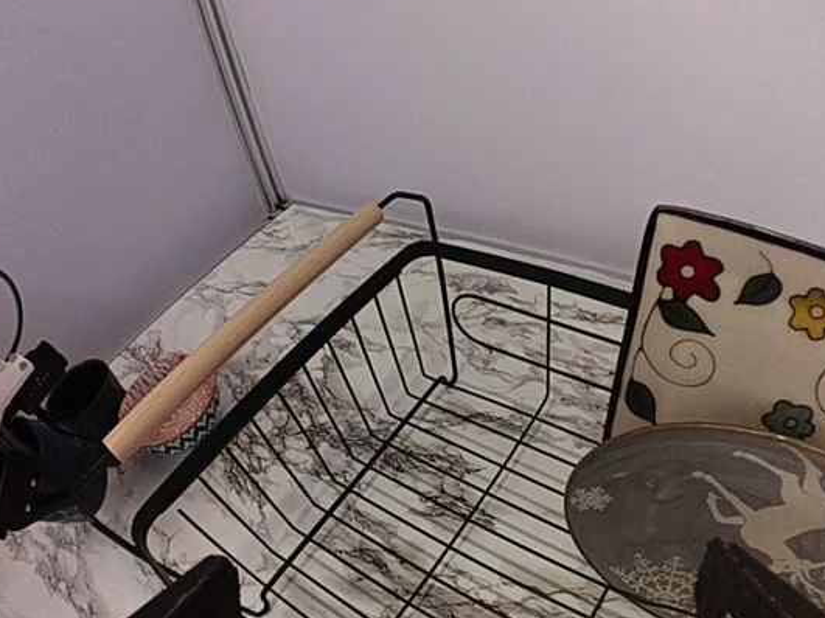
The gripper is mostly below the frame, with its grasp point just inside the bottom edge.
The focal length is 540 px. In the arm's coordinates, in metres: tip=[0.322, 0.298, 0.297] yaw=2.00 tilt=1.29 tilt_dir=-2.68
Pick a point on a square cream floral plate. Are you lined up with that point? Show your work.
Square cream floral plate: at (799, 339)
Where the gripper would land if lowered straight down: below the picture
Gap right in the picture ≈ 0.186 m
Gap up in the picture ≈ 0.156 m
Picture right, in the arm's axes = (cos(yaw), sin(yaw)) = (cos(2.00), sin(2.00)) = (-0.416, 0.909)
Picture up, in the arm's axes = (-sin(yaw), cos(yaw)) = (-0.909, -0.416)
Move = gap right × picture right + gap up × picture up = 0.186 × (-0.416, 0.909) + 0.156 × (-0.909, -0.416) = (-0.219, 0.104) m
New position = tip + move = (0.322, 0.298) + (-0.219, 0.104) = (0.103, 0.402) m
Length of the move = √((-0.219)² + 0.104²) = 0.242 m
Lined up (within 0.02 m)? 0.242 ≥ 0.02, so no
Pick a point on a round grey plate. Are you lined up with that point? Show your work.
Round grey plate: at (754, 525)
Where the gripper would land if lowered straight down: below the picture
Gap right in the picture ≈ 0.136 m
Gap up in the picture ≈ 0.070 m
Picture right, in the arm's axes = (cos(yaw), sin(yaw)) = (cos(2.00), sin(2.00)) = (-0.416, 0.909)
Picture up, in the arm's axes = (-sin(yaw), cos(yaw)) = (-0.909, -0.416)
Move = gap right × picture right + gap up × picture up = 0.136 × (-0.416, 0.909) + 0.070 × (-0.909, -0.416) = (-0.120, 0.095) m
New position = tip + move = (0.322, 0.298) + (-0.120, 0.095) = (0.202, 0.393) m
Length of the move = √((-0.120)² + 0.095²) = 0.153 m
Lined up (within 0.02 m)? 0.153 ≥ 0.02, so no
